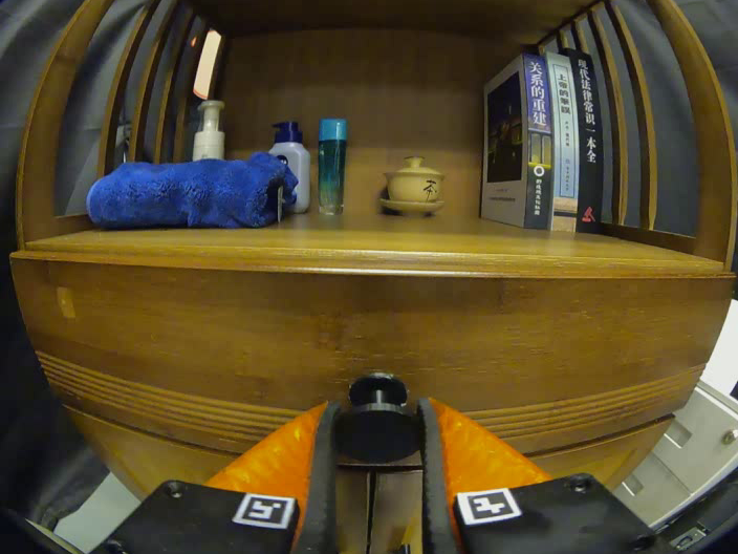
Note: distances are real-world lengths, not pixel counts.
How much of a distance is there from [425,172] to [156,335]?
0.36 m

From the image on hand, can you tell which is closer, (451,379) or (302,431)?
(302,431)

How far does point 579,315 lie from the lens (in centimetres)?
15.9

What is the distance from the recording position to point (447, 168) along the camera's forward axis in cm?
49.2

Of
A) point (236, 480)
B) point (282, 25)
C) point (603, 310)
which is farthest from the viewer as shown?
point (282, 25)

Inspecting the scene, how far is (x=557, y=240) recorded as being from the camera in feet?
0.77

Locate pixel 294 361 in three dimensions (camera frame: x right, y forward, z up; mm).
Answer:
(-38, 165, -49)

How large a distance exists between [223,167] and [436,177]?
0.901 ft

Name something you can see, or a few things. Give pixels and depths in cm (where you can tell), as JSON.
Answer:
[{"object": "teal bottle", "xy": [330, 165], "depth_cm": 42.0}, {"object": "small lidded teacup", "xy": [414, 184], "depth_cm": 41.5}, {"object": "folded blue towel", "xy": [189, 191], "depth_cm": 22.1}, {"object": "pump bottle", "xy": [208, 131], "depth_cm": 39.1}, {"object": "wooden countertop", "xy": [433, 247]}]

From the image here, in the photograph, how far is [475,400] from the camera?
17.0cm

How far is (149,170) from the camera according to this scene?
0.737ft

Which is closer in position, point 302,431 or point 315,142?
point 302,431

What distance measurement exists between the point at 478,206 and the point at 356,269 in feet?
1.36

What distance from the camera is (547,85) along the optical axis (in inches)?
11.65

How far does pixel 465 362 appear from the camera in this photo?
16.4 cm

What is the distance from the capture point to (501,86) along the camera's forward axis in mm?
371

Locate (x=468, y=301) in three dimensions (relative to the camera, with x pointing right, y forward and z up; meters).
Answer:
(0.047, 0.157, -0.014)

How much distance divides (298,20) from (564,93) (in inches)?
16.46
